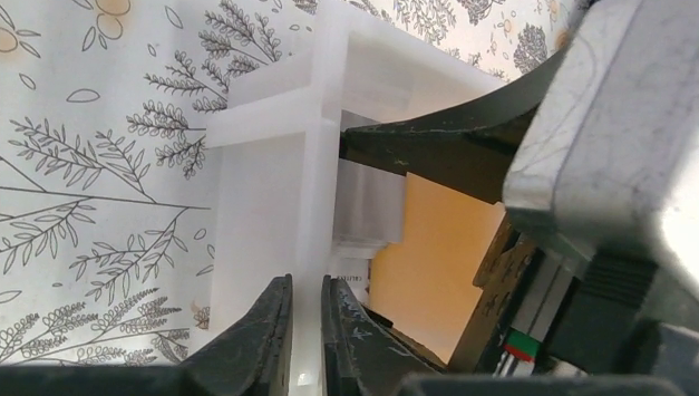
Prompt: How far off is the point at x=248, y=141 from the point at x=445, y=278 (cm)? Reply in plain English.
Response: It's about 12.6 cm.

Prompt: Could you work out the distance between the point at x=447, y=147 and the point at x=457, y=155 (cm)? Reply in plain English.
Response: roughly 0.5 cm

Prompt: Given the point at x=187, y=125 and the point at x=447, y=147, return the one farther from the camera. Reply in plain English.
Response: The point at x=187, y=125 is more distant.

Prompt: What distance separates the point at x=457, y=155 from the camera (cm)? Reply in plain English.
Response: Depth: 17.4 cm.

Prompt: Which one is closer to the lens, the point at x=248, y=141 or the point at x=609, y=114, in this image? Reply in plain English.
Response: Closer: the point at x=609, y=114

